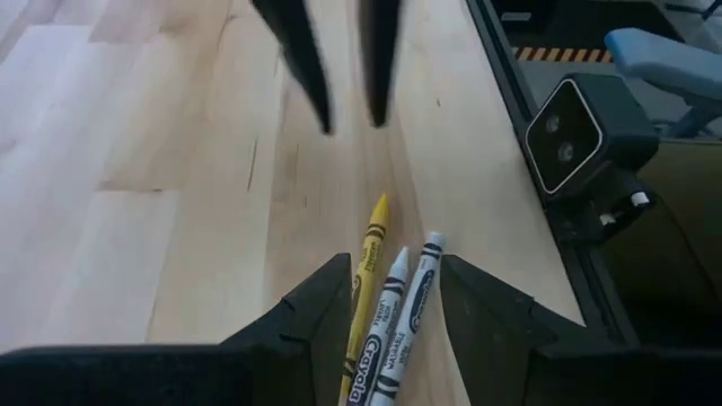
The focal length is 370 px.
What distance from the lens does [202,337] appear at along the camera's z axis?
14.8 centimetres

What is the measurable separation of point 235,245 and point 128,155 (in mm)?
85

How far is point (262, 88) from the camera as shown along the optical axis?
22.7 centimetres

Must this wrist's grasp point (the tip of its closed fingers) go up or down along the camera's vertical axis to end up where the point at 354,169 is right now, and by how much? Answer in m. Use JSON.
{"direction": "up", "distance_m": 0.039}

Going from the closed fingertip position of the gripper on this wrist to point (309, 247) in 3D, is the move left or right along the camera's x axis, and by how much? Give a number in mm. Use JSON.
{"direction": "left", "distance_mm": 36}

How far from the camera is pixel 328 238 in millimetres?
174

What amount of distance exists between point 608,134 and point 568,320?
4.40 inches

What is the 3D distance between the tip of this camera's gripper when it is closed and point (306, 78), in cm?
7.2

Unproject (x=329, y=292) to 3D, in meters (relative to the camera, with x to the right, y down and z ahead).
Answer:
(-0.007, 0.019, 0.078)

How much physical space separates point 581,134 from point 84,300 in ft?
0.738

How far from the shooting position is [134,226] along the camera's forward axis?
173 millimetres

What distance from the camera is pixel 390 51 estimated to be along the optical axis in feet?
0.419

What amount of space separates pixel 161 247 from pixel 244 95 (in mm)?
105

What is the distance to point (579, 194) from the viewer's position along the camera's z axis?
167 mm

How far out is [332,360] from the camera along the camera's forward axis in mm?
75

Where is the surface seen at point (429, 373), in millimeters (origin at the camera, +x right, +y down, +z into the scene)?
(26, 66, 144)

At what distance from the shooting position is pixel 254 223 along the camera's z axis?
17.6 cm

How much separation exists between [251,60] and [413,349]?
204 mm

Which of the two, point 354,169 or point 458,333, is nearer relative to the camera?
point 458,333

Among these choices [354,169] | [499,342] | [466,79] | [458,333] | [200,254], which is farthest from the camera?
[466,79]

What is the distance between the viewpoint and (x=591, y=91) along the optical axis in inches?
6.20

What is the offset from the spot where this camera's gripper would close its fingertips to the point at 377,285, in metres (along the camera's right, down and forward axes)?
(-0.004, 0.016, 0.052)

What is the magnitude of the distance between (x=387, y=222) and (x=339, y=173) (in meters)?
0.039

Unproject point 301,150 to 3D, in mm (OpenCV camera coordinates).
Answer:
(-34, -31, 202)

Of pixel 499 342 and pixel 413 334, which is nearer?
pixel 499 342

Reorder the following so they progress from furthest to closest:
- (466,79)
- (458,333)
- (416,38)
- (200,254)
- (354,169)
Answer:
(416,38) > (466,79) > (354,169) > (200,254) > (458,333)

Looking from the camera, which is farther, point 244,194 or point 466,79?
point 466,79
